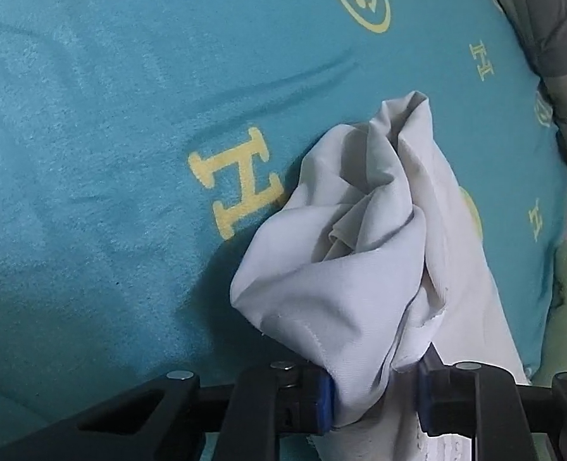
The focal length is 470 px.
Q1. What depth does the camera see the spot at pixel (140, 110) at?
A1. About 190 millimetres from the camera.

Q2. The teal bedspread at pixel (56, 76) to the spot at pixel (259, 171), how far? If it isn't there, say "none".
A2. About 105 millimetres apart.

